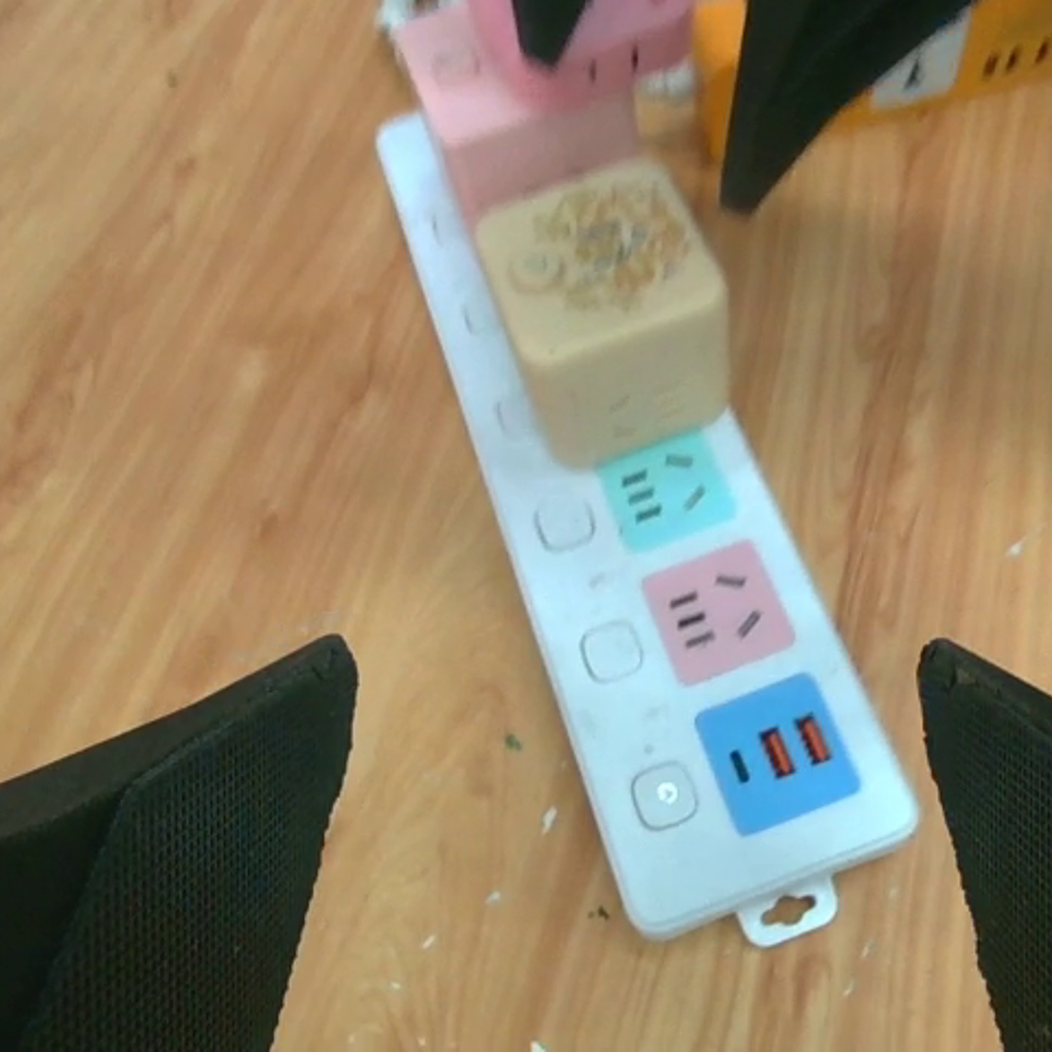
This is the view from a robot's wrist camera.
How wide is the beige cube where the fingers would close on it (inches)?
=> about 2.2 inches
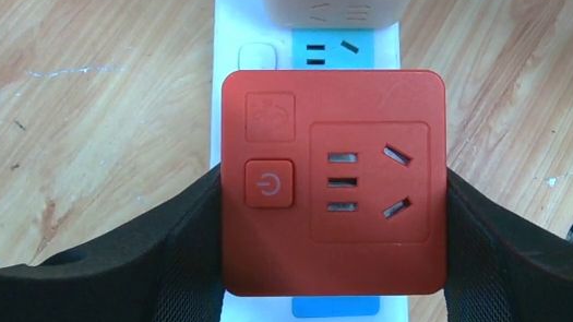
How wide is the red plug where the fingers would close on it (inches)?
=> about 2.3 inches
